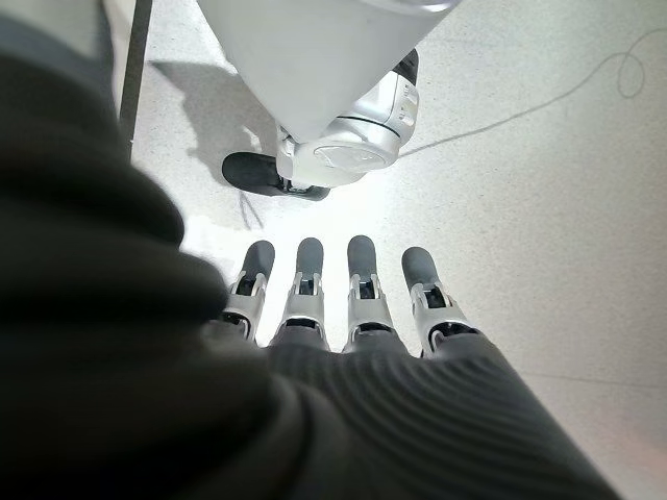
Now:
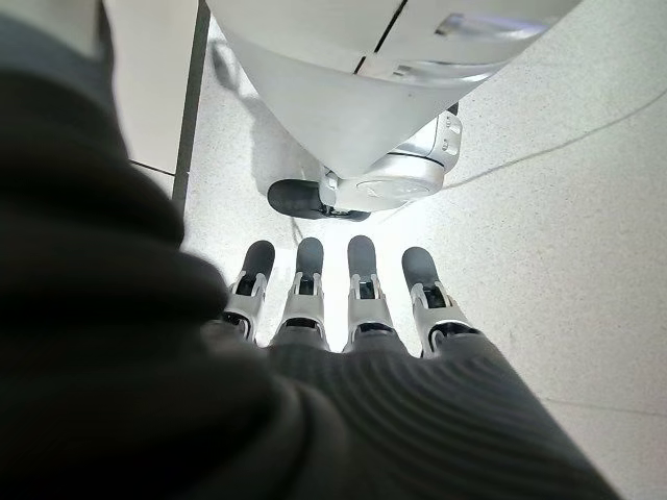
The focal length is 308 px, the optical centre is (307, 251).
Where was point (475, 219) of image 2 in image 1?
[427, 199]
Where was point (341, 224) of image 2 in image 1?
[299, 203]
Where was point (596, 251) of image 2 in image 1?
[532, 231]
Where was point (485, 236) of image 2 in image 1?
[435, 216]
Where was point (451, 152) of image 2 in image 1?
[408, 123]
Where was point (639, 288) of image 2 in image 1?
[568, 265]
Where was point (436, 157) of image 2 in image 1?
[392, 126]
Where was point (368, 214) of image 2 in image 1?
[327, 190]
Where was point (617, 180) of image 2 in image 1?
[553, 166]
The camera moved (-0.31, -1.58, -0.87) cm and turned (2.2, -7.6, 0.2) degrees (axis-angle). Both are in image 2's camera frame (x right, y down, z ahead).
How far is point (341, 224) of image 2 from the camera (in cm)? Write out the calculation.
In image 1: (299, 203)
Lens distortion: small
Corrected for the turn = (299, 203) rotated by (-2.2, 7.6, -0.2) degrees = (340, 215)
Parallax in y = 215 - 224 = -9 px, too small to triangulate
Depth by eye ≈ 49.9 cm
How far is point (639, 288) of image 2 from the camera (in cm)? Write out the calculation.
In image 1: (568, 265)
Lens distortion: too large to triangulate
Depth by eye ≈ 48.9 cm
